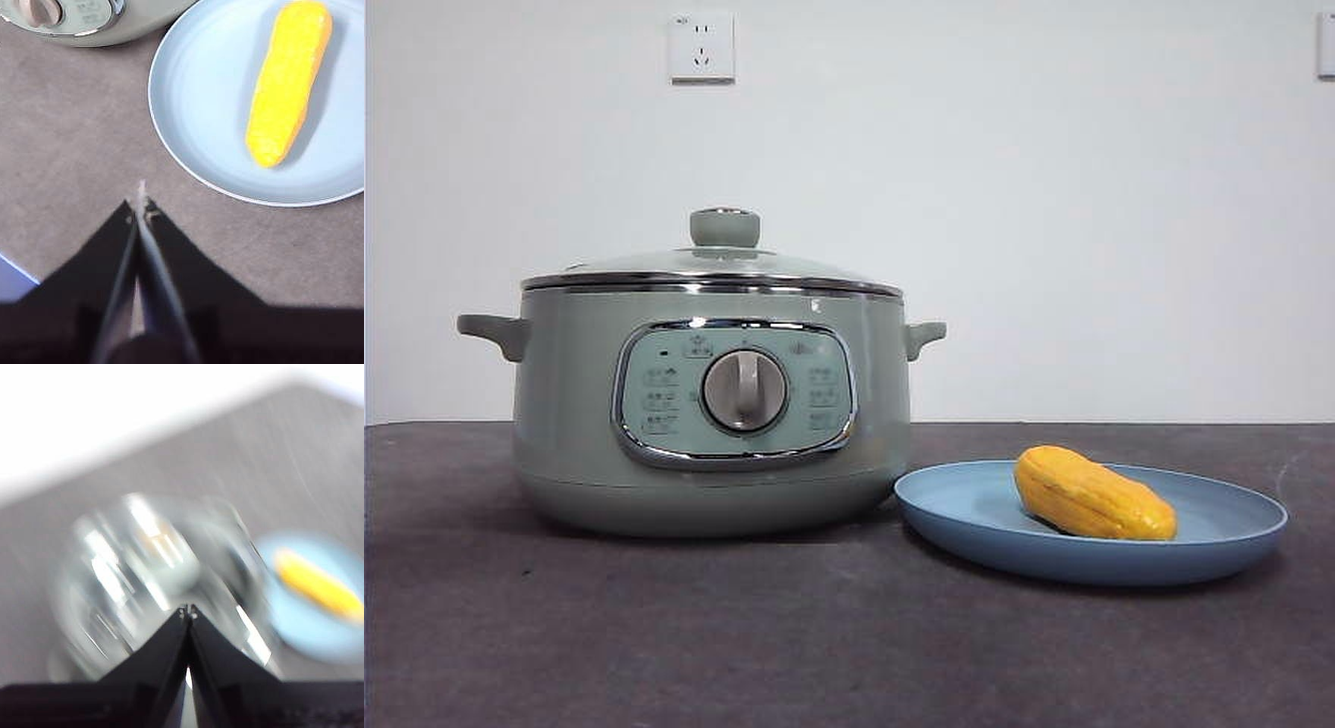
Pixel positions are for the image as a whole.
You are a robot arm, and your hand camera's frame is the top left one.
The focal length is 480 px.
**Question:** Before I do anything, I need to know how wide the corn at pixel <286, 80> is.
**Answer:** About 3.7 centimeters.

**Question:** depth from camera for the corn at pixel <286, 80>
**Answer:** About 33.5 centimeters.

**Question:** How long is it, the corn at pixel <286, 80>?
**Answer:** About 13.0 centimeters.

